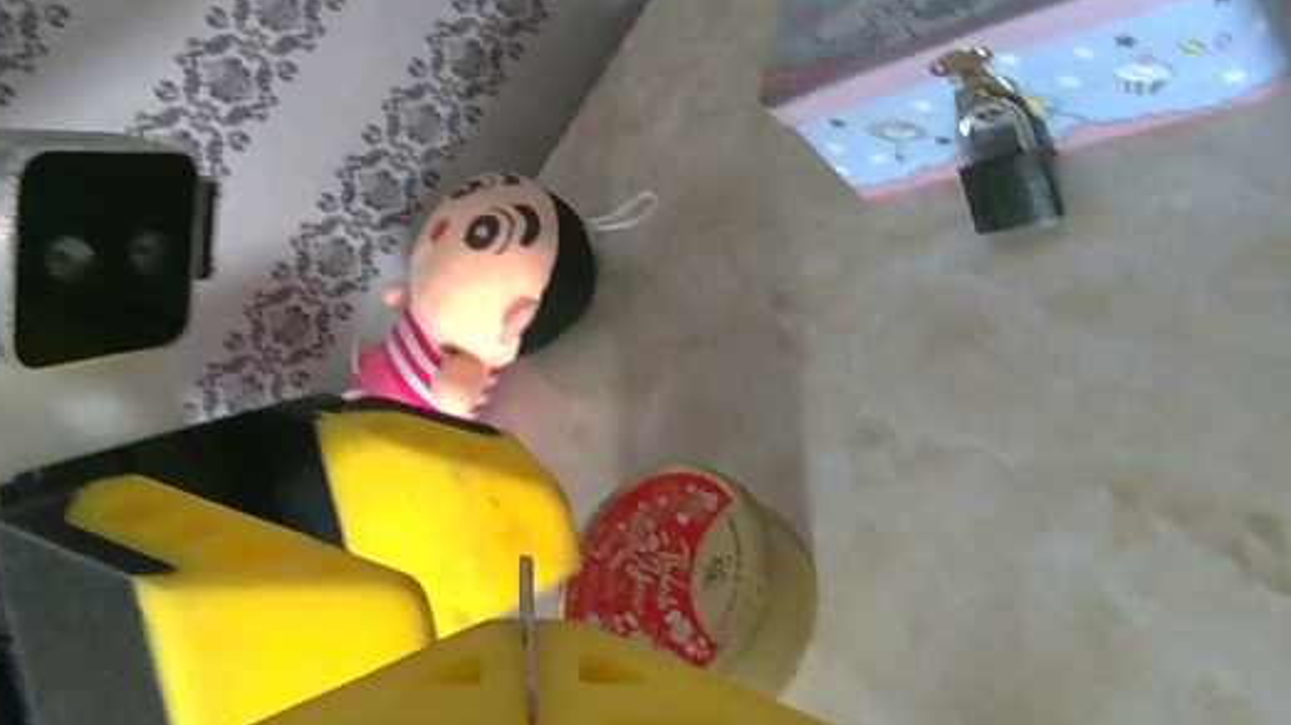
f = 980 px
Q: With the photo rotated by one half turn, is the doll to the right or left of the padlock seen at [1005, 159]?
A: right
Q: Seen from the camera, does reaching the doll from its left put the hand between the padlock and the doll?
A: no
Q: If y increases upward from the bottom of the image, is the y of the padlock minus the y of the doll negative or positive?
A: positive
